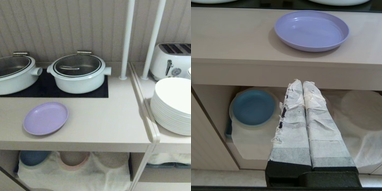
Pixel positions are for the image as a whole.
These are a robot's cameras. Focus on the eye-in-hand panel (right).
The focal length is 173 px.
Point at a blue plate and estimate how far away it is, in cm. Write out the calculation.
Location: (253, 106)
Endpoints: (232, 107), (275, 107)
Span in the image = 275 − 232 = 43 px
Actual span ≈ 20.3 cm
Distance = focal length × actual span / span in the image = 173 × 20.3 / 43 = 81.7 cm
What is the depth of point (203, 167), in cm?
101.1
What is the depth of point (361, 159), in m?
0.769
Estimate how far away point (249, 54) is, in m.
0.420
